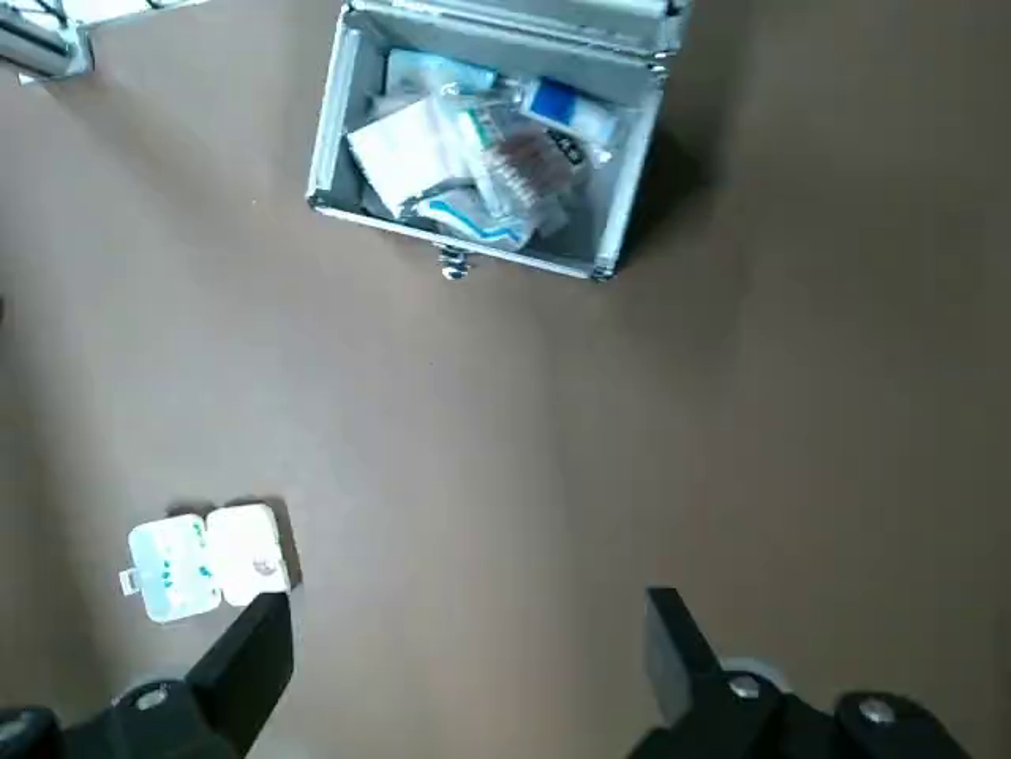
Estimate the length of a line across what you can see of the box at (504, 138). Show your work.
Actual span ≈ 25.8 cm
Edge pixels: (317, 136), (650, 140)
Apparent span = √((650 − 317)² + (140 − 136)²) = 333 px
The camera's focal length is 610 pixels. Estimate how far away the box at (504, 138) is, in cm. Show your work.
Distance = focal length × actual span / apparent span = 610 × 25.8 / 333 = 47.3 cm
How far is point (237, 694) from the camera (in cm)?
11.1
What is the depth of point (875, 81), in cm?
51.9
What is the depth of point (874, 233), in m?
0.537
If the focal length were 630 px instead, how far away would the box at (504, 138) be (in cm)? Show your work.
Distance = focal length × actual span / apparent span = 630 × 25.8 / 333 = 48.8 cm
